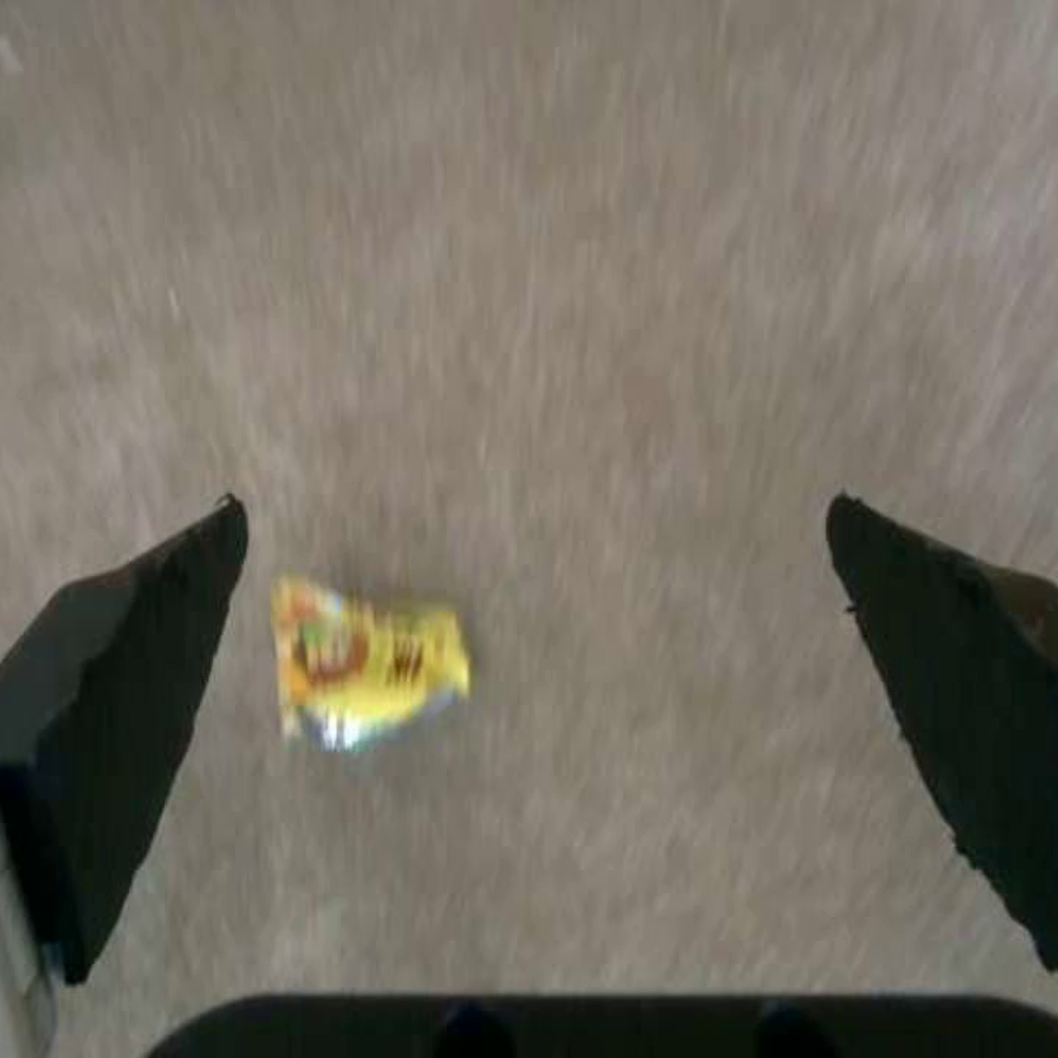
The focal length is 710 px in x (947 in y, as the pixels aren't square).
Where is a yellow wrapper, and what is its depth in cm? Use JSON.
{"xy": [368, 660], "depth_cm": 33.1}
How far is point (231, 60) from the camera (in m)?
0.460
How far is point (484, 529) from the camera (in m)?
0.359
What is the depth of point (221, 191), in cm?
44.3
